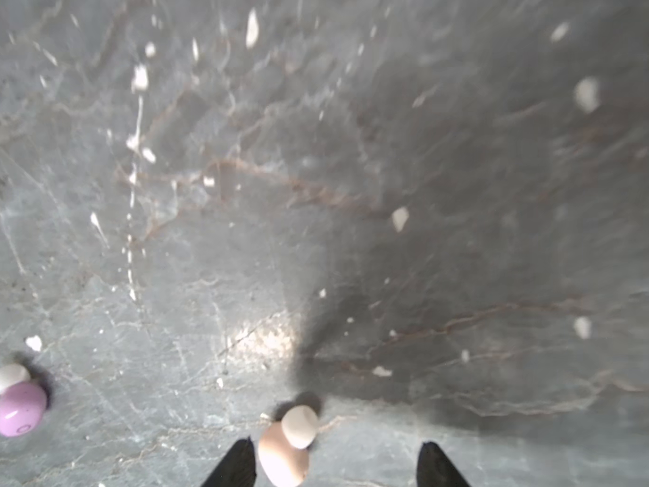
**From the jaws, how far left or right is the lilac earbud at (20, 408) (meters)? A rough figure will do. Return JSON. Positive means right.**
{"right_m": -0.13}

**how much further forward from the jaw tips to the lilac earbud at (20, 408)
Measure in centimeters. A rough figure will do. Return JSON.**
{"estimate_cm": 3}

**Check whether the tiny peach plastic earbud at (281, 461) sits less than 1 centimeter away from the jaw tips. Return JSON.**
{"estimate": false}

